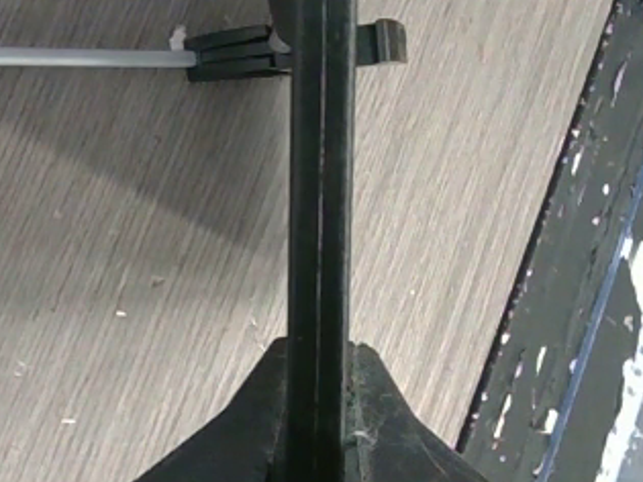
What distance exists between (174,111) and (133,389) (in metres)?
0.086

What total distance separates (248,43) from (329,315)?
0.209 m

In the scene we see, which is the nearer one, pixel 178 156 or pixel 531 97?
pixel 178 156

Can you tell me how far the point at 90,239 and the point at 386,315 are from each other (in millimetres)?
127

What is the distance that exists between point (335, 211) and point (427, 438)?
3.2 cm

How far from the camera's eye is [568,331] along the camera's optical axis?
417 millimetres

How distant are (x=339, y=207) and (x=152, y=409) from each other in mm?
210

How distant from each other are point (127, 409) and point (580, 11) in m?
0.267

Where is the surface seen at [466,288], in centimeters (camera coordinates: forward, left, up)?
(36.7, -6.0, -2.0)

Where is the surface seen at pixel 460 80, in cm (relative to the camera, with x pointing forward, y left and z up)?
(35.1, -5.5, 6.4)

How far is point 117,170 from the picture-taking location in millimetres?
260

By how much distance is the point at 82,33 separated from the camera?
9.78 inches

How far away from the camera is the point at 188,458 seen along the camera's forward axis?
9.2 cm

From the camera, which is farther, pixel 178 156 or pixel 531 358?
pixel 531 358

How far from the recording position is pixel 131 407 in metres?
0.272

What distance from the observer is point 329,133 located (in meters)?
0.080

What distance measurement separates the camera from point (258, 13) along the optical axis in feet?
0.938

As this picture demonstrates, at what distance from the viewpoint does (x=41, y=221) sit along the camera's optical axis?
247mm

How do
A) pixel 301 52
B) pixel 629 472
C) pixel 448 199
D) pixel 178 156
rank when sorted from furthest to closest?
pixel 629 472, pixel 448 199, pixel 178 156, pixel 301 52

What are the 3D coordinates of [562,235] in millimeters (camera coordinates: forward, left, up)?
(406, -111, 2)

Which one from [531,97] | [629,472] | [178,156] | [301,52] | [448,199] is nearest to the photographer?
[301,52]

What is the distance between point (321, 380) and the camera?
0.280 ft

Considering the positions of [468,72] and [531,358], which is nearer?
[468,72]
